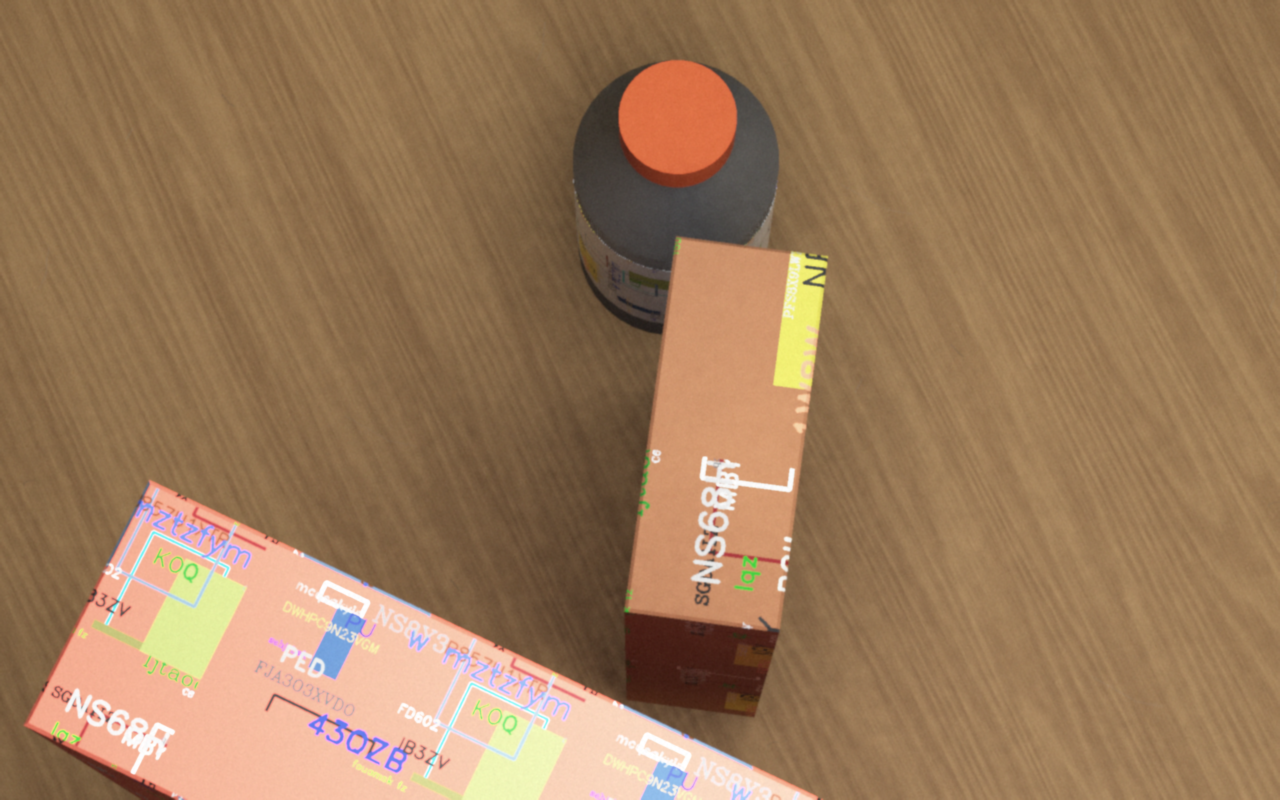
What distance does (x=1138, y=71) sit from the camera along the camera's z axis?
1011mm

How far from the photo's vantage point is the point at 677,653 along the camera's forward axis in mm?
860

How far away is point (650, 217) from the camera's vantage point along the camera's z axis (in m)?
0.90

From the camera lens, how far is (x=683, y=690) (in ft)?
3.06

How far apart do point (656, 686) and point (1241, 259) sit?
8.58 inches

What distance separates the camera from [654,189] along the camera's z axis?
0.89 meters

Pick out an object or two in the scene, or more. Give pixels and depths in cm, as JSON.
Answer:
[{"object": "bottle", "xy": [668, 179], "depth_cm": 87.6}]

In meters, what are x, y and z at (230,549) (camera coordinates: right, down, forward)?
(-0.079, 0.029, 0.661)

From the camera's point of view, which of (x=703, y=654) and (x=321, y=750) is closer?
(x=321, y=750)

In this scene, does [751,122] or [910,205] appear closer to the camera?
[751,122]

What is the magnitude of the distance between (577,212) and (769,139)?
0.202 feet

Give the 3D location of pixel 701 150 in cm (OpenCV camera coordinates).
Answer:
(1.6, -6.3, 87.1)

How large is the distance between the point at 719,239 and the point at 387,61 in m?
0.15

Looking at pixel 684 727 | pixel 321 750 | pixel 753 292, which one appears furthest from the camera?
pixel 684 727

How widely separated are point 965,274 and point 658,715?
156 mm

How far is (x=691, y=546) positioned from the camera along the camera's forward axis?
0.80m

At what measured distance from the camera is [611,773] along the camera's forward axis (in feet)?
2.14

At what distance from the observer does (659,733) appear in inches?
25.73
